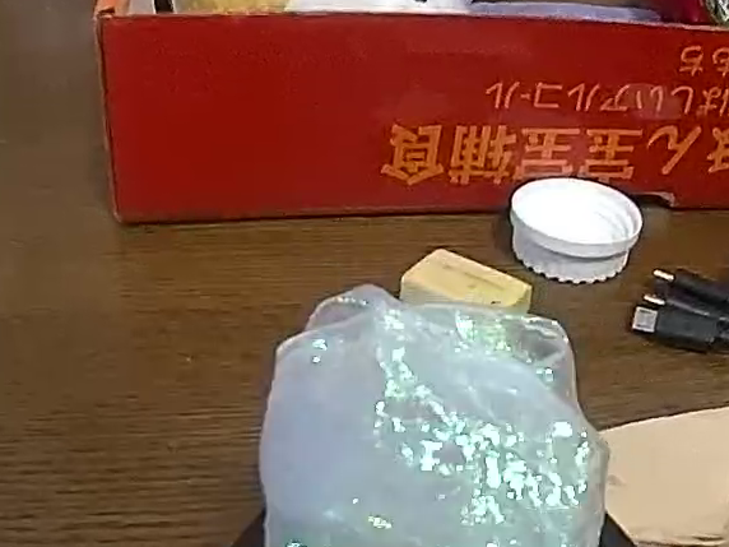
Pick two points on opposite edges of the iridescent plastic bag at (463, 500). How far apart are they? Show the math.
Actual size ≈ 4.7 cm
Opposite edges: (258, 473), (604, 519)
Size in pixels = √((604 - 258)² + (519 - 473)²) = 349 px
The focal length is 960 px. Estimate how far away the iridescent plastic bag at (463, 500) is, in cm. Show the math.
Distance = focal length × actual size / size in pixels = 960 × 4.7 / 349 = 12.9 cm
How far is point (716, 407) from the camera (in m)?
0.25
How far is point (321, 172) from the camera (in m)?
0.30
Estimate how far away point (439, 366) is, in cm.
13.2
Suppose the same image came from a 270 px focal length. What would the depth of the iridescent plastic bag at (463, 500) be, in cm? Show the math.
Distance = focal length × actual size / size in pixels = 270 × 4.7 / 349 = 3.6 cm
